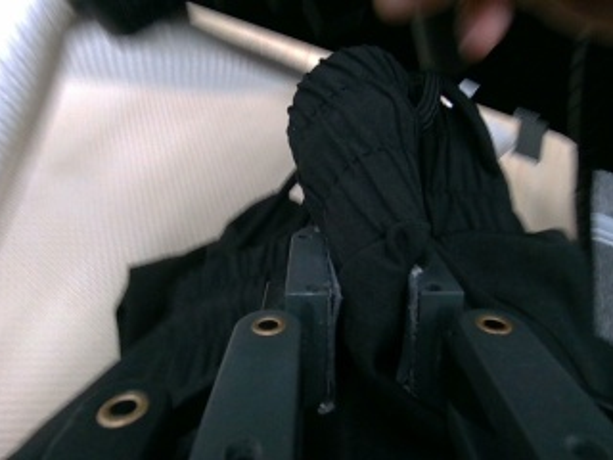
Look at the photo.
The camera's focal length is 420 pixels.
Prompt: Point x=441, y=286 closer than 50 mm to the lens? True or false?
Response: false

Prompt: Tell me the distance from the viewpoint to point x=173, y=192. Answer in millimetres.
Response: About 261 mm.

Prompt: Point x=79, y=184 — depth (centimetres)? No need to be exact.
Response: Looks like 26 cm.

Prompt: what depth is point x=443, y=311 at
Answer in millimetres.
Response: Depth: 75 mm.

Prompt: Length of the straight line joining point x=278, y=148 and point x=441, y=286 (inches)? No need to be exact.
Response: Straight line: 9 in.

